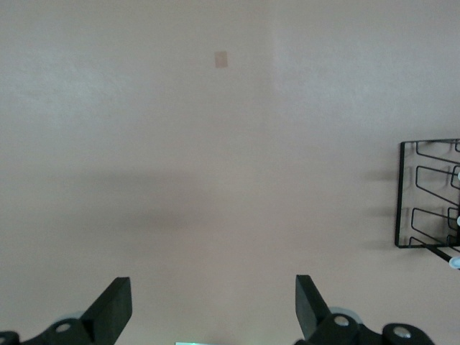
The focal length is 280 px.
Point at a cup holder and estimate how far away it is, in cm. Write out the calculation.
Location: (401, 195)
Edges: (427, 140), (427, 249)
Apparent size = 249 - 140 = 109 px
Real size: about 22.7 cm
Distance = focal length * real size / apparent size = 280 * 22.7 / 109 = 58.3 cm
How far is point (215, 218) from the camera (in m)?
0.60
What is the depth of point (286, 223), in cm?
59.4
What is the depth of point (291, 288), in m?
0.62
